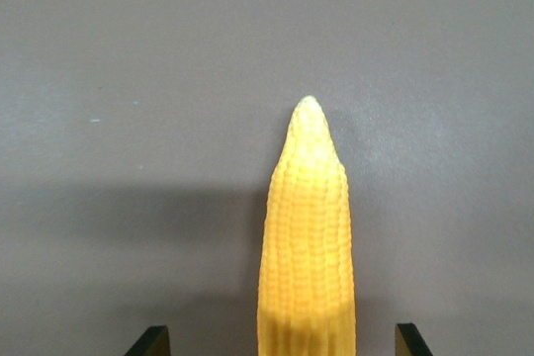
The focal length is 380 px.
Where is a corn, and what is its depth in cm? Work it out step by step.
Pixel: (305, 284)
Endpoints: (261, 261), (351, 261)
Size in the image = 351 − 261 = 90 px
Real size ≈ 4.1 cm
Distance from the camera = focal length × real size / size in the image = 380 × 4.1 / 90 = 17.3 cm
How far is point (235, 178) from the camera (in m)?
0.200
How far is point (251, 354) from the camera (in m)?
0.204
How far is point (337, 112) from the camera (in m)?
0.199
